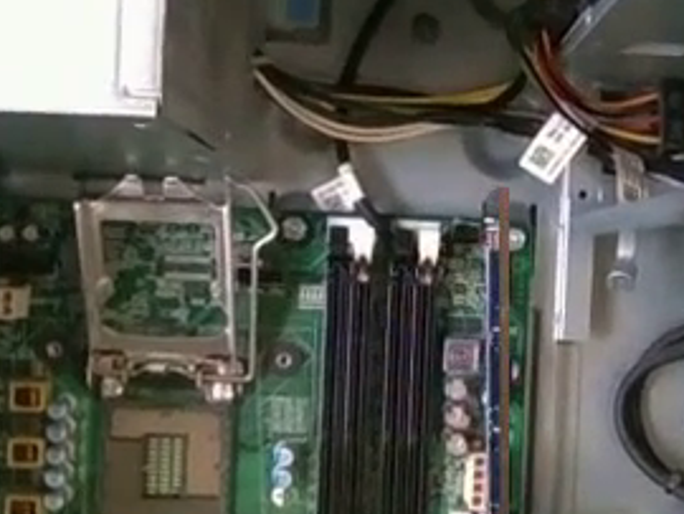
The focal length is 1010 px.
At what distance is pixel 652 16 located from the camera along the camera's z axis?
0.775 feet

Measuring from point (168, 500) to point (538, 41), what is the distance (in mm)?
187

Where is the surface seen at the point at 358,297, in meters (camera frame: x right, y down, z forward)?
(0.006, 0.013, 0.325)

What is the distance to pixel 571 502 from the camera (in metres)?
0.34

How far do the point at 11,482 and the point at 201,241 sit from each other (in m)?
0.10

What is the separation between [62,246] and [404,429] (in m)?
0.13

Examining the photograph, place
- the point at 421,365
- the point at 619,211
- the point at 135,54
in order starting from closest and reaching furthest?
the point at 135,54 < the point at 619,211 < the point at 421,365

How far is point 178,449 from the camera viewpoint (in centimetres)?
33.3

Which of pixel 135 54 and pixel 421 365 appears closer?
pixel 135 54

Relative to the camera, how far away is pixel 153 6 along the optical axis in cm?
19.1

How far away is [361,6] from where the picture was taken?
0.34m

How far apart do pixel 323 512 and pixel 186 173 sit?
0.388 ft

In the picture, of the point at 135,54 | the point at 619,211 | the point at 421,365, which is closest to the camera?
the point at 135,54

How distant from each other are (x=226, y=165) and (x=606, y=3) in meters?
0.11

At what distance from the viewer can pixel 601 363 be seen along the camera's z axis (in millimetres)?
342

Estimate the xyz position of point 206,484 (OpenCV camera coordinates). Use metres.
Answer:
(-0.044, 0.075, 0.330)

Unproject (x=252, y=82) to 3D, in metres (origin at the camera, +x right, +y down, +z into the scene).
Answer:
(-0.027, -0.054, 0.316)

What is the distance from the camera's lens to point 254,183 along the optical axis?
0.34 m

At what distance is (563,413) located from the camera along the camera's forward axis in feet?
1.12

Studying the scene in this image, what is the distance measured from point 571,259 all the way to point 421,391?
2.65 inches

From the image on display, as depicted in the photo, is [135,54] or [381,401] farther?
[381,401]

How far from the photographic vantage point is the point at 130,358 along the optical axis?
328 millimetres

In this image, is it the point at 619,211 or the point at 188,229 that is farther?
the point at 188,229
